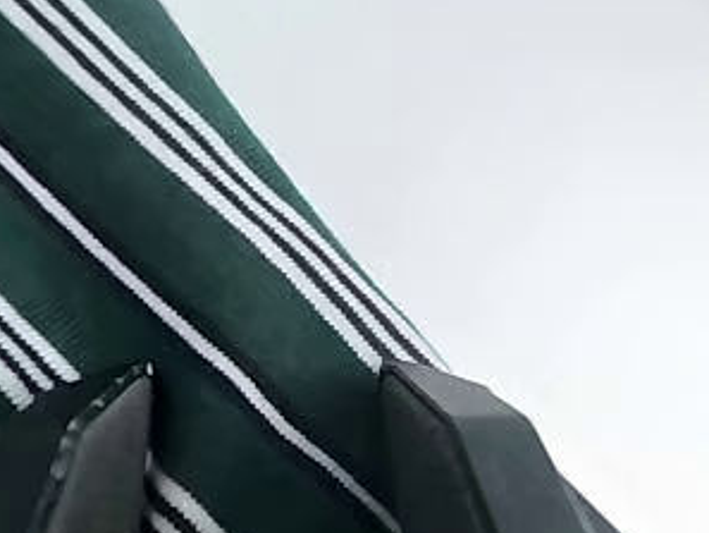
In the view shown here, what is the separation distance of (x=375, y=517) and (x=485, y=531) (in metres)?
0.03

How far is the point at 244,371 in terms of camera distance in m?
0.10

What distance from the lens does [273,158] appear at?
0.12m

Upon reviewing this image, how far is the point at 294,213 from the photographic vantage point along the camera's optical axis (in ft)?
0.38

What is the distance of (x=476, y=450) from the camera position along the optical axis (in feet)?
0.23

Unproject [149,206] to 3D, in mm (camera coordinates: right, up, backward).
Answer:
(-30, 9, -104)

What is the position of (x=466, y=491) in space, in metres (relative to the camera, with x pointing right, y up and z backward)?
(0.010, -0.020, -0.065)

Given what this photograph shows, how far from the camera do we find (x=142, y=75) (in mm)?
115

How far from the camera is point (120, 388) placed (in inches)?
3.21

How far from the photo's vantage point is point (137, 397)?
0.09m

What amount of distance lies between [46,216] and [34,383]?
0.03 metres

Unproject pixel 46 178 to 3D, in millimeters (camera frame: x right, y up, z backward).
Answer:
(-44, 13, -101)

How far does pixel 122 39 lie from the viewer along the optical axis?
0.12 m

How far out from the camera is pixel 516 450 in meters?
0.07

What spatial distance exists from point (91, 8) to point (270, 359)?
0.06 m
